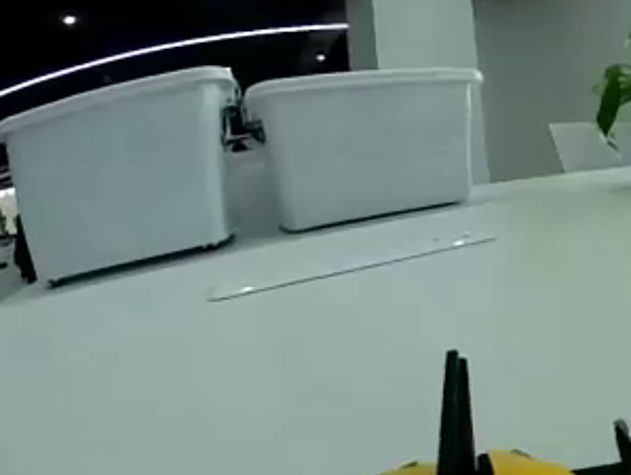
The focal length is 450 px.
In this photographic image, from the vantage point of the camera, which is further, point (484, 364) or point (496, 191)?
point (496, 191)

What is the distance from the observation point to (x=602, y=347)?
179mm

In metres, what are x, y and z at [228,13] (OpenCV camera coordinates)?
(-1.090, -2.315, 4.320)

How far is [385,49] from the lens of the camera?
8.832 feet

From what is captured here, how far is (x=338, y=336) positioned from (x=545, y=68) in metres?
3.67

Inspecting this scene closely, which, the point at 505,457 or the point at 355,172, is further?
the point at 355,172

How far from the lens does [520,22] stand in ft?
10.76

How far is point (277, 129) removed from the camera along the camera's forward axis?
2.282ft

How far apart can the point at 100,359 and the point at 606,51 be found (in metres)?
3.35

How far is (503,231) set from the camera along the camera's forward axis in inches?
19.09

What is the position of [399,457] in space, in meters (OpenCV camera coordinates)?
(0.026, 0.079, 0.145)

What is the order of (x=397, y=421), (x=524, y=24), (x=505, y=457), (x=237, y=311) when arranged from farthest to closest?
(x=524, y=24) > (x=237, y=311) > (x=397, y=421) > (x=505, y=457)

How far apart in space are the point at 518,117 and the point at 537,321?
3878 millimetres

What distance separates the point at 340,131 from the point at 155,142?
0.985 feet

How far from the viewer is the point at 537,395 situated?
0.16 metres

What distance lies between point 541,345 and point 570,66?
346.7 cm

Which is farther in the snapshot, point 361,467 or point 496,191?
point 496,191

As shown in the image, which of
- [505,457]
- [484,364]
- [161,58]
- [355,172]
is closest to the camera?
[505,457]

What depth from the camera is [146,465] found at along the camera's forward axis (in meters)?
0.17

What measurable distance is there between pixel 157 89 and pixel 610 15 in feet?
10.18

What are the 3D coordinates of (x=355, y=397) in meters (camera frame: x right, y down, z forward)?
(0.015, 0.073, 0.196)

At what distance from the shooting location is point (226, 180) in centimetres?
78.6

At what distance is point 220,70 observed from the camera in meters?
0.66
